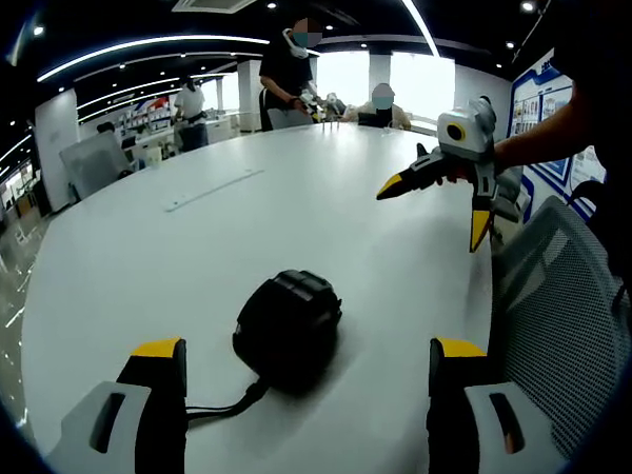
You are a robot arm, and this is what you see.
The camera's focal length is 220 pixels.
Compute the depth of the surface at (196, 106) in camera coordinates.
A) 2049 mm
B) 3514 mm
A) 2049 mm
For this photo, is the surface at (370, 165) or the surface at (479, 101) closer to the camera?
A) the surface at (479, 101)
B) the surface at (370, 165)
A) the surface at (479, 101)
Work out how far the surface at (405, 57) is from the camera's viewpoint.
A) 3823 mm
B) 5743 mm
A) 3823 mm
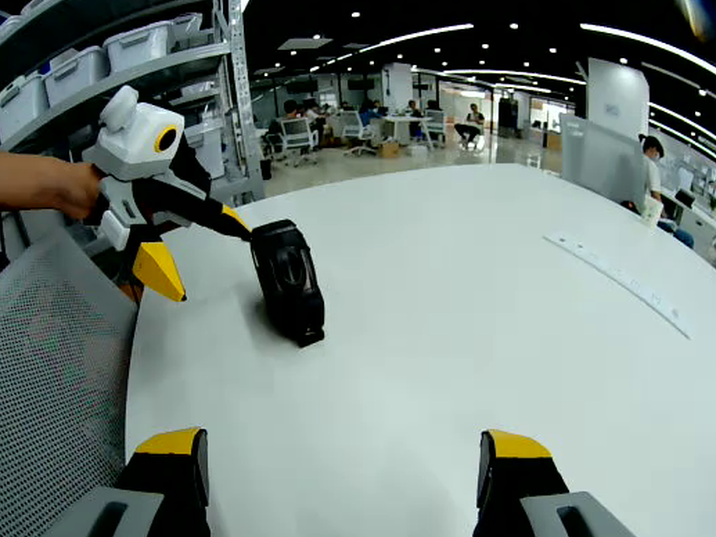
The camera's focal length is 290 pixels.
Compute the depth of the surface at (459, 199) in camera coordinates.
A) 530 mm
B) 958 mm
A) 530 mm
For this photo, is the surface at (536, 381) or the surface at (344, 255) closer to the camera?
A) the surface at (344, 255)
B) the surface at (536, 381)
B) the surface at (536, 381)
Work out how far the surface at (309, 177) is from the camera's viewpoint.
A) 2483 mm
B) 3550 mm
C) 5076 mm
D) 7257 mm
B) 3550 mm
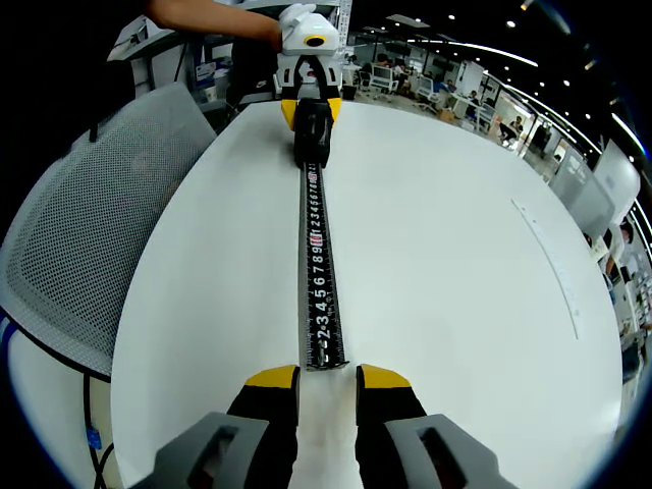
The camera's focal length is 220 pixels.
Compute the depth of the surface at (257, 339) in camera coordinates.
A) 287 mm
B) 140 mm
B) 140 mm
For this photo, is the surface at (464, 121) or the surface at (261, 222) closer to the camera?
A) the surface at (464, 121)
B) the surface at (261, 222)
B) the surface at (261, 222)
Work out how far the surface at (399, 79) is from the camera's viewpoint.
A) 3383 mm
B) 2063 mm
A) 3383 mm
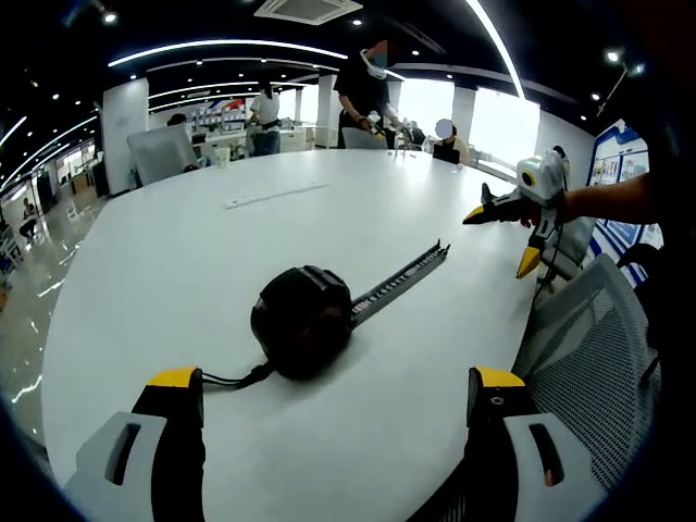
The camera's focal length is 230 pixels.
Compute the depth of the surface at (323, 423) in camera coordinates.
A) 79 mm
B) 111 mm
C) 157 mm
C) 157 mm
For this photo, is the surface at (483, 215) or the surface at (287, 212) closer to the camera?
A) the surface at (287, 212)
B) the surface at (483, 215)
B) the surface at (483, 215)
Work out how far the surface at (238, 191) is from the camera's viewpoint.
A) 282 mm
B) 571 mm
B) 571 mm
